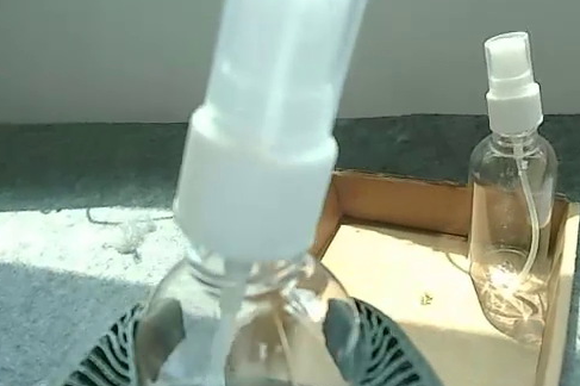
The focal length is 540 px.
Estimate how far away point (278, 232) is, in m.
0.092
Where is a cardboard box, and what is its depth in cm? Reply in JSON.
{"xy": [392, 232], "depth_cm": 36.0}
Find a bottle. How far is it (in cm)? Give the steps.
Position in the image: (513, 163)
Endpoints: (513, 32), (513, 337)
Size in the image = 337 - 32 = 305 px
Physical size ≈ 15.6 cm
Depth = focal length · physical size / size in the image = 540 · 15.6 / 305 = 27.6 cm
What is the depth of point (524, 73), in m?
0.235
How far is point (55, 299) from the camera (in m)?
0.388
